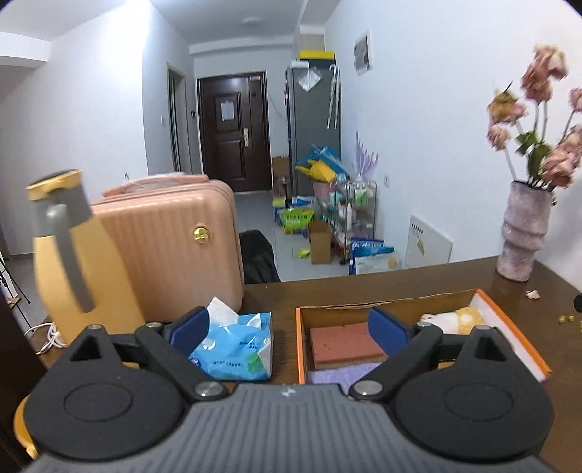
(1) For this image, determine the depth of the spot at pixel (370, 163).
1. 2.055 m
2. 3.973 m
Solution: 1
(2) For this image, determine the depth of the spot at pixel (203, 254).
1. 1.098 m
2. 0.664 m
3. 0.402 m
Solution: 3
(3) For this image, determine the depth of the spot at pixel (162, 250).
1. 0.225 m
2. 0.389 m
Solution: 2
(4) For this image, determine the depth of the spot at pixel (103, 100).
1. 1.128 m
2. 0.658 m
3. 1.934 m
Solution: 3
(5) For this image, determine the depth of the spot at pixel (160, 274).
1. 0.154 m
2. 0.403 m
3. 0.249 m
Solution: 2
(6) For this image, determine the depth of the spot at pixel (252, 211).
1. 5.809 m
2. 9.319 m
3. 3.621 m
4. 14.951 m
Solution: 3
